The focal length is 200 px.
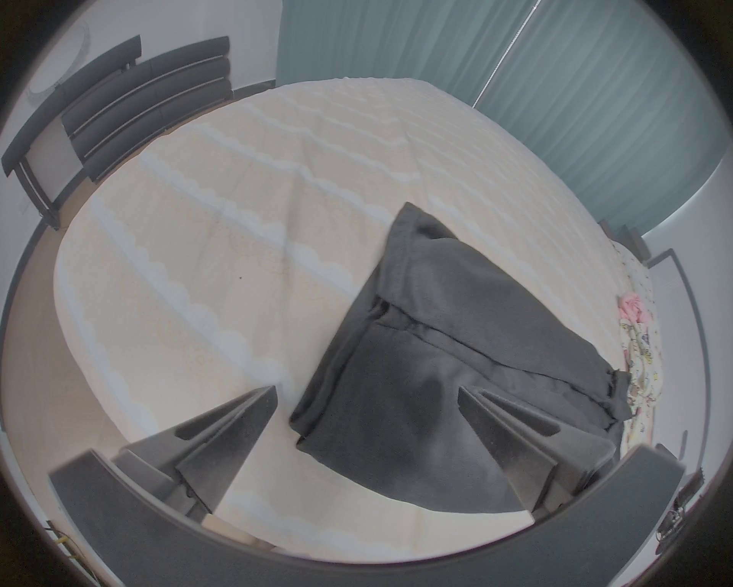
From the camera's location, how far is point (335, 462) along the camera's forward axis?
0.283 ft

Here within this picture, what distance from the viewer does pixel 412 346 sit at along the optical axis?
0.12 m

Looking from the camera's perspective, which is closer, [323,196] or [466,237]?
[323,196]

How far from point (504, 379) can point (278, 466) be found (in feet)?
0.55

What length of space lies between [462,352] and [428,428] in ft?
0.18

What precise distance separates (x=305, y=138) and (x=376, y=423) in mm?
301

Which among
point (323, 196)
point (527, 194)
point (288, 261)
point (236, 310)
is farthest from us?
point (527, 194)

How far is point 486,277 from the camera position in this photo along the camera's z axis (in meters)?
0.15

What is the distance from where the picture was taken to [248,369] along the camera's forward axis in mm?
100

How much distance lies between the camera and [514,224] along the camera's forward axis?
24.6 centimetres

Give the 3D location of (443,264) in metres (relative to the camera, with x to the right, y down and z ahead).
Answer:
(0.059, -0.022, 0.144)

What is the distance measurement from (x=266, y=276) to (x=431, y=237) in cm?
13.1

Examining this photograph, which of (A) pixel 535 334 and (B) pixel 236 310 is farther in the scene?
(A) pixel 535 334

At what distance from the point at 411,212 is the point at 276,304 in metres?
0.14

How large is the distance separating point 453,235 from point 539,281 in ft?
0.51

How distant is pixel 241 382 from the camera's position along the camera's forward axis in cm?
9.6

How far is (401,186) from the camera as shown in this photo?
20.3 cm

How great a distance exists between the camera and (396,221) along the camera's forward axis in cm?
16.5

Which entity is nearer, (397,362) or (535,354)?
(397,362)

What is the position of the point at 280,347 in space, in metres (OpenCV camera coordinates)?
(-0.051, 0.032, 0.112)

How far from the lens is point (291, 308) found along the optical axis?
0.402ft

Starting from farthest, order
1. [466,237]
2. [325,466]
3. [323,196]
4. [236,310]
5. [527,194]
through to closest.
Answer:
1. [527,194]
2. [466,237]
3. [323,196]
4. [236,310]
5. [325,466]

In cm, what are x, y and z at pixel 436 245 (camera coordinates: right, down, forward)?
(5.6, -3.7, 14.9)
